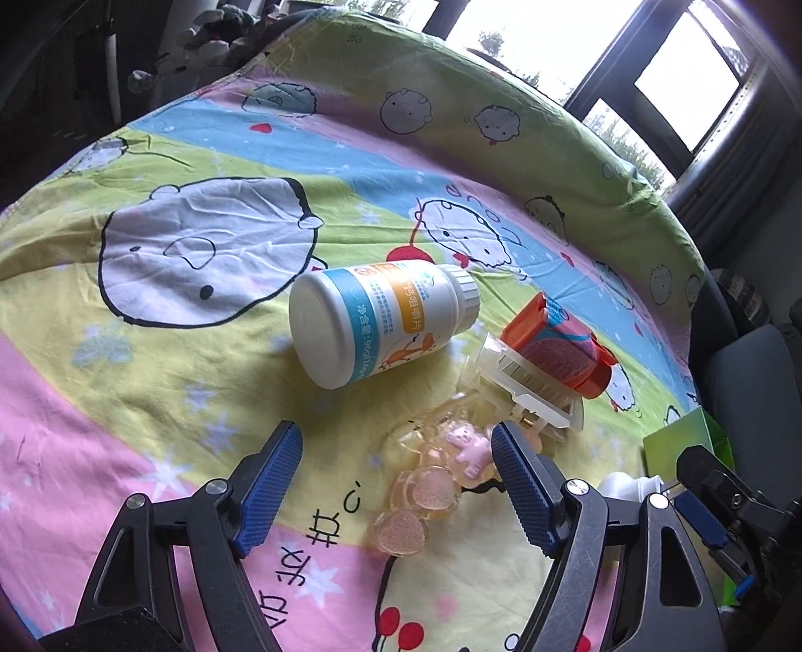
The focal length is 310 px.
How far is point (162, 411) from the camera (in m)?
0.10
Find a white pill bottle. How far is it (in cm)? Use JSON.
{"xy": [381, 326], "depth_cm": 12.2}
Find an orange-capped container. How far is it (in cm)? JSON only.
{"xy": [557, 341], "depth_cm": 17.2}
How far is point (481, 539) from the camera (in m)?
0.13
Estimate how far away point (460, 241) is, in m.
0.26
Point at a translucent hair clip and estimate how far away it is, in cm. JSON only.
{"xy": [426, 497], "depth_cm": 10.5}
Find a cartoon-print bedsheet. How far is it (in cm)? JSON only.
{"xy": [201, 351], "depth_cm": 12.7}
